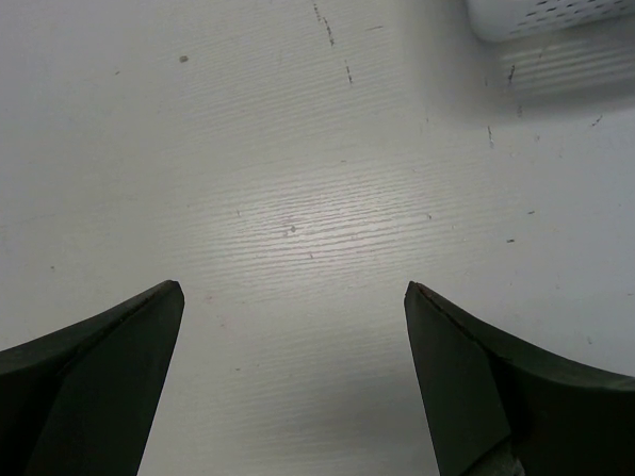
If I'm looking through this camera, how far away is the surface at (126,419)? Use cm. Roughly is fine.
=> around 10 centimeters
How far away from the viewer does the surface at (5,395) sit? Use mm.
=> around 63 millimeters
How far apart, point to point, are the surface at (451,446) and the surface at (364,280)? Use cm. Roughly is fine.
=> around 17 centimeters
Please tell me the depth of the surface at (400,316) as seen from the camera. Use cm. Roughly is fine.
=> around 27 centimeters
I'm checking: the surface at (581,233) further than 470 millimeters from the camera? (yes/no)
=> no
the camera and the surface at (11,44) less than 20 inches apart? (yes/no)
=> yes
